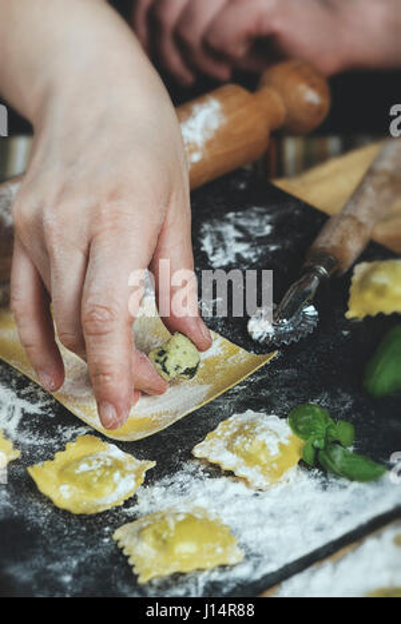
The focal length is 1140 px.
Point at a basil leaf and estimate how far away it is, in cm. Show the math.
Pixel: (349, 464)
Opposite edges: (318, 454), (382, 475)
Size in pixels = √((382 - 318)² + (475 - 454)²) = 67 px
Actual size ≈ 2.8 cm
Distance = focal length · actual size / size in pixels = 1140 · 2.8 / 67 = 47.6 cm
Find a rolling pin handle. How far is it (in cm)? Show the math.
Pixel: (294, 96)
Opposite edges: (274, 66), (316, 127)
Size in pixels = √((316 - 274)² + (127 - 66)²) = 74 px
Actual size ≈ 4.6 cm
Distance = focal length · actual size / size in pixels = 1140 · 4.6 / 74 = 70.9 cm
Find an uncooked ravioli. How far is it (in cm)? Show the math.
Pixel: (177, 543)
Opposite edges: (119, 544), (235, 543)
Size in pixels = √((235 - 119)² + (544 - 543)²) = 116 px
Actual size ≈ 4.5 cm
Distance = focal length · actual size / size in pixels = 1140 · 4.5 / 116 = 44.2 cm
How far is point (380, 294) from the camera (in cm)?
56.3
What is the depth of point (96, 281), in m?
0.447
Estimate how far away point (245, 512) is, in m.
0.457
